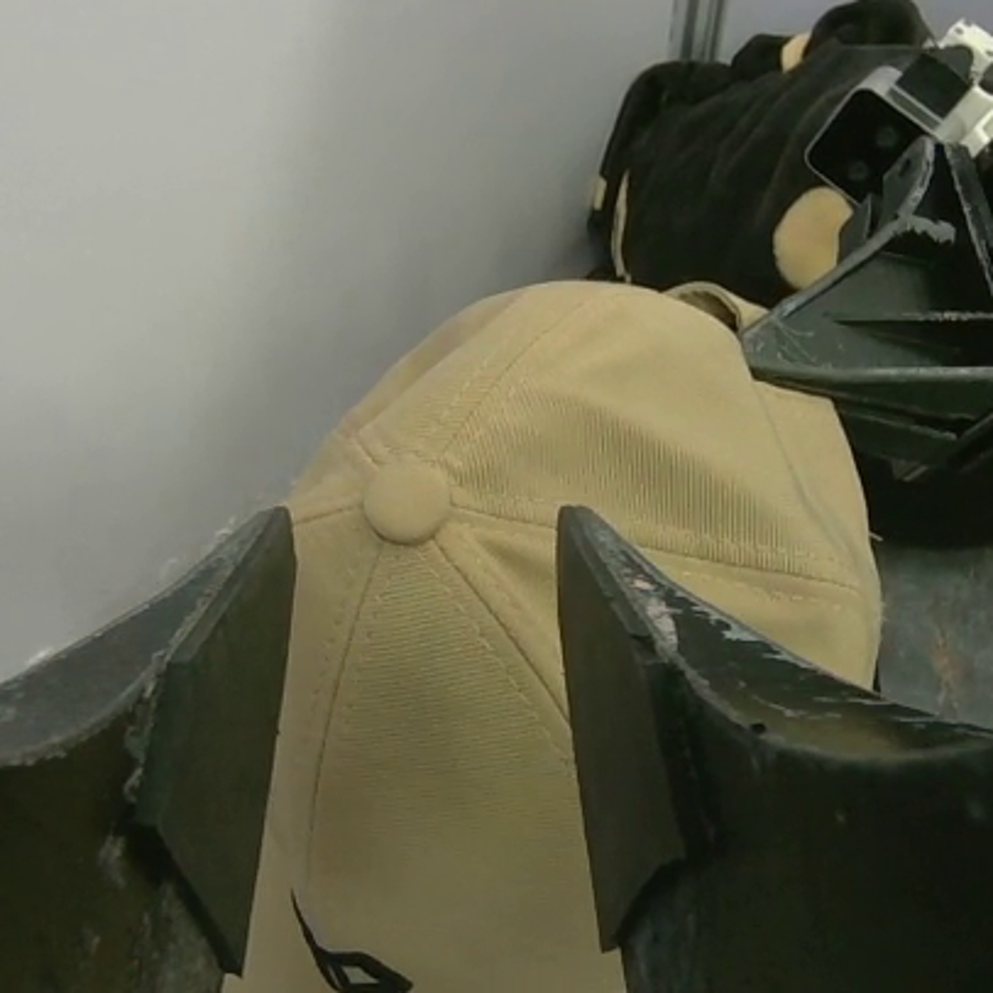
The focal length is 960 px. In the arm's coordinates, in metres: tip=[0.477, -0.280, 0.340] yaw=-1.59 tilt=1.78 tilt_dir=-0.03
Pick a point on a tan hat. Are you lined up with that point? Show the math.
Tan hat: at (402, 563)
Going straight down, the gripper lands at: (435, 697)
Error right in the image ≈ -0.005 m
Error up in the image ≈ 0.019 m
Image right, in the arm's axes = (cos(yaw), sin(yaw)) = (cos(-1.59), sin(-1.59)) = (-0.019, -1.000)
Image up, in the arm's axes = (-sin(yaw), cos(yaw)) = (1.000, -0.019)
Move = error right · image right + error up · image up = -0.005 · (-0.019, -1.000) + 0.019 · (1.000, -0.019) = (0.019, 0.005) m
Goal = tip + move = (0.477, -0.280) + (0.019, 0.005) = (0.496, -0.275) m
Length of the move = √(0.019² + 0.005²) = 0.01965 m
Lined up (within 0.02 m)? 0.01965 < 0.02, so yes
